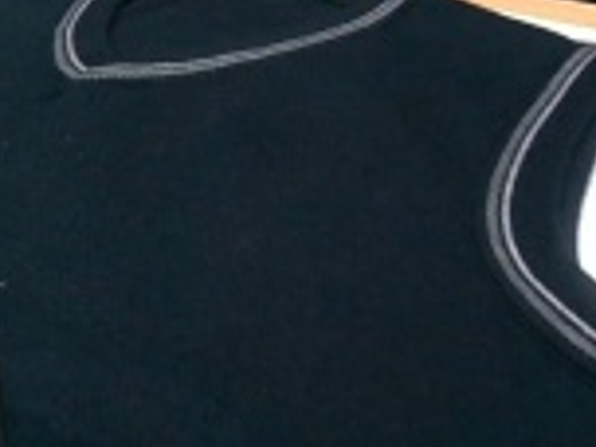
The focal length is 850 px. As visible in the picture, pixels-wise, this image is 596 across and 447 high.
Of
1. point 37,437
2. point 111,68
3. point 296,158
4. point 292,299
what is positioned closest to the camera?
point 37,437

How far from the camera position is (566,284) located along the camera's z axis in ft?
0.747

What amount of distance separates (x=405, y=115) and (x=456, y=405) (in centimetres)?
14.8

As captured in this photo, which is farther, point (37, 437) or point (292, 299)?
point (292, 299)

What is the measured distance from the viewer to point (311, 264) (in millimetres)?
238

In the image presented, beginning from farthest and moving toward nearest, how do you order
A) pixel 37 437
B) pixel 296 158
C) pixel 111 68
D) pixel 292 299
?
1. pixel 111 68
2. pixel 296 158
3. pixel 292 299
4. pixel 37 437

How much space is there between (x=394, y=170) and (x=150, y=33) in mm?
157

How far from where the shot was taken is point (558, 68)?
0.345m

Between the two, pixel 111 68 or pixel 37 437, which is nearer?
pixel 37 437

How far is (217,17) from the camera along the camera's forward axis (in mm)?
406

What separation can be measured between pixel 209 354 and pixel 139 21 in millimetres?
234

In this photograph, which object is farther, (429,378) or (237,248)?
(237,248)

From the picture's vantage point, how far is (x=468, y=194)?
268 mm

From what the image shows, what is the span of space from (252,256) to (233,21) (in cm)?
18.8

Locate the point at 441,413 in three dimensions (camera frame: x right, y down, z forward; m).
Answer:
(0.033, 0.043, 0.189)

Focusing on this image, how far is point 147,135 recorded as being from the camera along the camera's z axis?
0.300 meters

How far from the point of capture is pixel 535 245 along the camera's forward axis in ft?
0.798

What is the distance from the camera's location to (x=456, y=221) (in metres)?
0.255

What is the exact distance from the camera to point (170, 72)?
1.128 feet

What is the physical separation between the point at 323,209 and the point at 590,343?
0.091 m

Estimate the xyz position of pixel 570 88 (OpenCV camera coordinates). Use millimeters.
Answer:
(106, -52, 328)

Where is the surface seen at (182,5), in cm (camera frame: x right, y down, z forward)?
(-5.5, -10.4, 42.0)

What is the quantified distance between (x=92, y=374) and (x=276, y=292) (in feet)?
0.174
